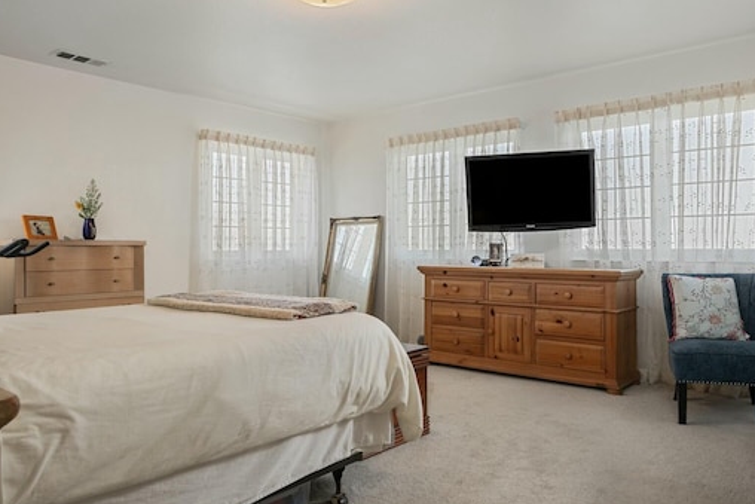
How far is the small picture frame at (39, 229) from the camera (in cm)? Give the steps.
Edges: (23, 227), (56, 227)
True size ≈ 24.9 cm
Apparent size = 56 − 23 = 33 px
Focal length ≈ 560 px
Depth = focal length × true size / apparent size = 560 × 24.9 / 33 = 422.5 cm
